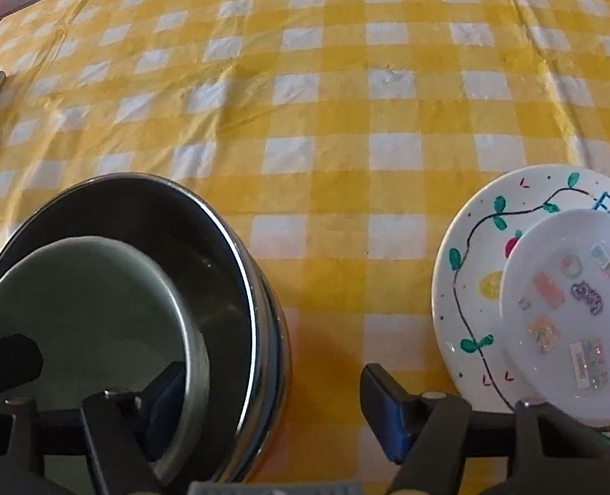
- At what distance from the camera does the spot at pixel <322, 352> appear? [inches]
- about 8.3 in
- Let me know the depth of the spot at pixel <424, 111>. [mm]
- about 264 mm
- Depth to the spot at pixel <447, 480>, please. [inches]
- about 2.4 in
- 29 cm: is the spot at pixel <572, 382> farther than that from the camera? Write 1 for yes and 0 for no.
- 0
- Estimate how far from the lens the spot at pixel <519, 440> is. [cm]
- about 7.1 cm
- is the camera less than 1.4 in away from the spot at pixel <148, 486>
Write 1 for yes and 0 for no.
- 0
